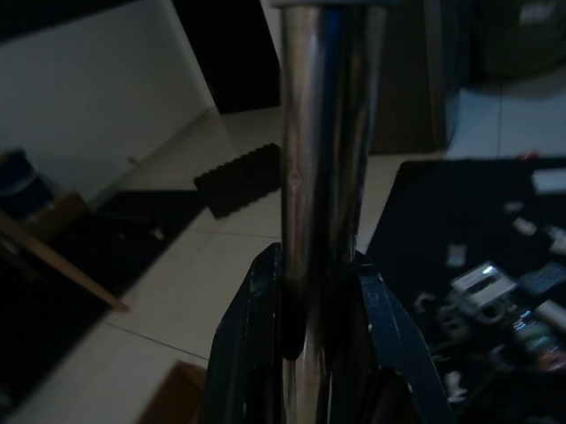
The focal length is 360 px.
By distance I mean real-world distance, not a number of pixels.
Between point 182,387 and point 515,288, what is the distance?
2.926 feet

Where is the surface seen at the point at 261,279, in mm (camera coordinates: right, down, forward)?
(-5, 16, 84)

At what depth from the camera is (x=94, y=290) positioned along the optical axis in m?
1.247

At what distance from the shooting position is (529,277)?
93.8 centimetres

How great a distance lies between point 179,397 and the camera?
865 mm

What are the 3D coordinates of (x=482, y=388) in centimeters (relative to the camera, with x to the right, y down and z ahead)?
(41.4, 36.7, 72.8)

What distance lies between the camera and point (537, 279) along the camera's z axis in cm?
92.7

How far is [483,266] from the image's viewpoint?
0.993 metres

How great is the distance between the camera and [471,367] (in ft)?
2.639

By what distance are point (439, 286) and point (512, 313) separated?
7.46 inches

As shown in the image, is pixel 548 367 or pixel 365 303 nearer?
pixel 365 303

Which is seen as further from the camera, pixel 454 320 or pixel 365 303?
pixel 454 320

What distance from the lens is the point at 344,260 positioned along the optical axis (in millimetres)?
78

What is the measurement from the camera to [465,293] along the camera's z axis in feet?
3.098

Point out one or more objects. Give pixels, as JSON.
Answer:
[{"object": "dustpan pole", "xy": [329, 203]}]

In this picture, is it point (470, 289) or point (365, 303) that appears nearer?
point (365, 303)

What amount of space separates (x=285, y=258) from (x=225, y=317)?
1.8 cm

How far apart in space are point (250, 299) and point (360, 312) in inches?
0.94
